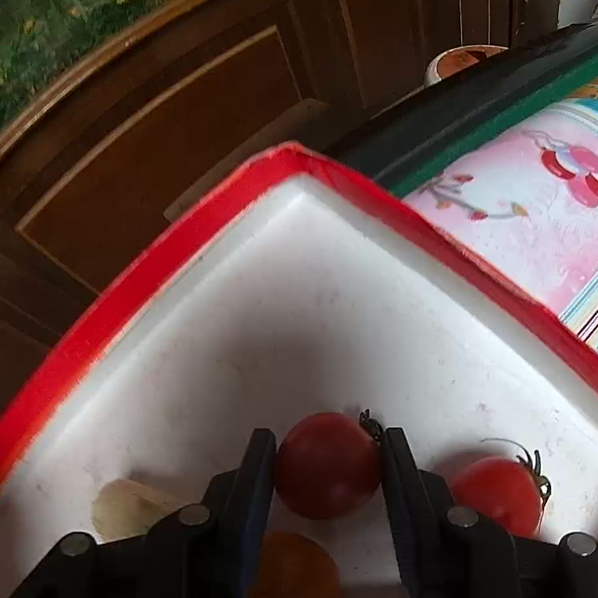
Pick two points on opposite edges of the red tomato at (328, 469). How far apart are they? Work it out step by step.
Actual size ≈ 3.2 cm
Edges: (328, 411), (328, 520)
Size in pixels = 520 - 411 = 109 px
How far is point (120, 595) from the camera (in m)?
0.062
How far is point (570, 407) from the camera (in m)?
0.121
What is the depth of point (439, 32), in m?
0.895
